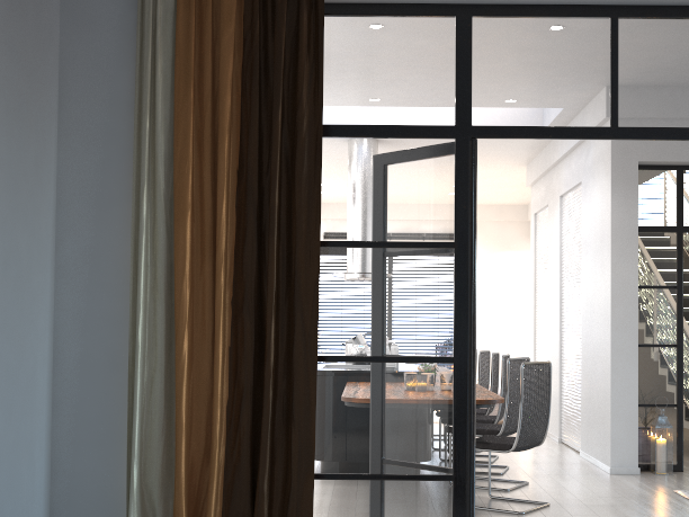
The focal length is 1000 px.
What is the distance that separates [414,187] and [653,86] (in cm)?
117

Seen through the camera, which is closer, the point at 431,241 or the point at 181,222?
the point at 181,222

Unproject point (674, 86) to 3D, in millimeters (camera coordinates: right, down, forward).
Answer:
(1487, -774, 4495)

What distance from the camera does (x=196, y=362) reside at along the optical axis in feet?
13.7

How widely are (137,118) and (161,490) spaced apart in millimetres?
1568

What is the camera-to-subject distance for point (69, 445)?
4231 millimetres

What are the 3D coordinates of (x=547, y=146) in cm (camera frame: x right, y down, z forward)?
(233, -128, 1147)

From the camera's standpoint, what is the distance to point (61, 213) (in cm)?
430

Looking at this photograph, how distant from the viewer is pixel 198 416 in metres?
4.14

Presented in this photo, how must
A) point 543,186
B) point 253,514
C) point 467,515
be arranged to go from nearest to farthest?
point 253,514, point 467,515, point 543,186

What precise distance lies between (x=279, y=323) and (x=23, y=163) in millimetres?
1189

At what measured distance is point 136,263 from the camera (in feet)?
13.9

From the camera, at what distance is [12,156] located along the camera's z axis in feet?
12.4

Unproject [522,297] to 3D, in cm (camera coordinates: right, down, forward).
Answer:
(304, 67, 1694)

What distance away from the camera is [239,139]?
4244mm

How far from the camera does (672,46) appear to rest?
14.8ft

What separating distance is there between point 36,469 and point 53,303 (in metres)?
0.70

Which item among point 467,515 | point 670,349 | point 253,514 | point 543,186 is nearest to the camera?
point 253,514

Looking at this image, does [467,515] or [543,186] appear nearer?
[467,515]

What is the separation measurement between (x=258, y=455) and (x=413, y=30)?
2.01 m

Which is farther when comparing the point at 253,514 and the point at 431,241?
the point at 431,241

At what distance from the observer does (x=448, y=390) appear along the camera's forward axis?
443 centimetres

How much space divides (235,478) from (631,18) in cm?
267
